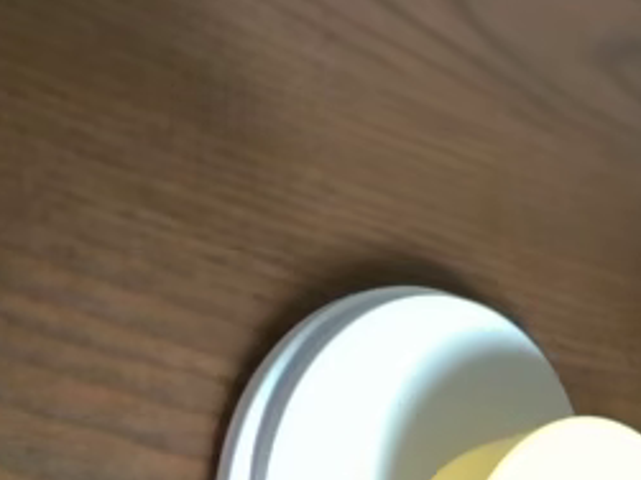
Prompt: Judging from the image, how far is the scale at <335, 397> from point <550, 328>, in cm? Number only.
Response: 14.8

Prompt: Judging from the image, how far is point <226, 366> from point <496, 67>, in cm? Number only.
Response: 20.0

Prompt: Judging from the image, how far is point <427, 136> from point <264, 131>, in cm? Number only.
Response: 8.1

Prompt: Judging from the image, how far is point <440, 202> from point <1, 233>, in cm? Number only.
Response: 18.1

Prompt: Let me know the depth of the scale at <335, 397>. Give it in cm. Number only.
Response: 27.3

Prompt: How much more depth does point <427, 136> have than point <226, 366>, in cm? Number only.
Response: 6.9

